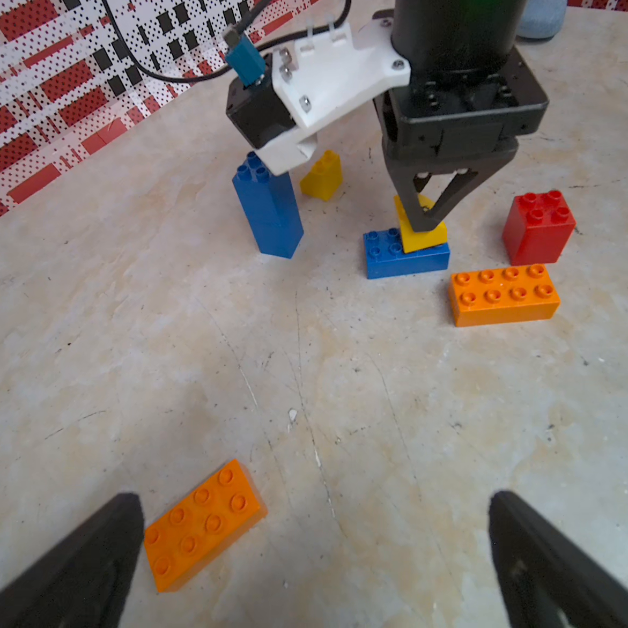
1. Nudge the blue brick at (x=395, y=259) a little leftward in the picture: are the loose orange brick at (x=204, y=522) and the blue brick at (x=395, y=259) then closer together or further apart?
closer together
2. Suppose a calibration error shifted a marker from the blue brick at (x=395, y=259) to the loose orange brick at (x=204, y=522). In which direction is the shift, left or right?
left
3. With two side-by-side cameras at this spot, which would have the smaller pixel offset between views: the spare yellow brick at (x=324, y=176) or the loose orange brick at (x=204, y=522)?
the spare yellow brick
4. If the robot must leave behind whichever item appears nearer the bottom of the photo, which of the blue brick at (x=395, y=259) or the loose orange brick at (x=204, y=522) does it take?
the blue brick
